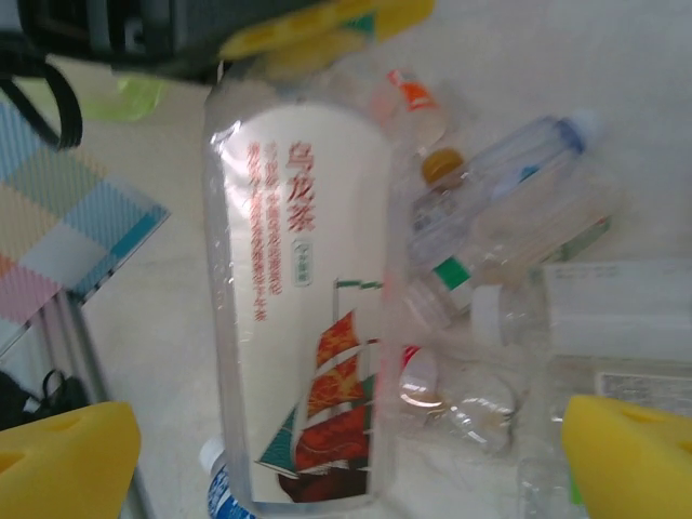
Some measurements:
Seen from the camera, which is farther off, pixel (418, 101) or pixel (407, 451)? Answer in a sentence. Of pixel (418, 101) and pixel (407, 451), the camera is farther from pixel (418, 101).
whether pixel (54, 248) is farther from the viewer than pixel (399, 237)
(yes/no) Yes.
Could you estimate how far pixel (633, 108) is from the camera? Answer in a sentence. Pixel (633, 108) is at a depth of 36.6 centimeters.
Could you figure out which of pixel (575, 148) and pixel (20, 302) is farther away? Answer in a sentence. Of pixel (575, 148) and pixel (20, 302), the more distant from the viewpoint is pixel (20, 302).
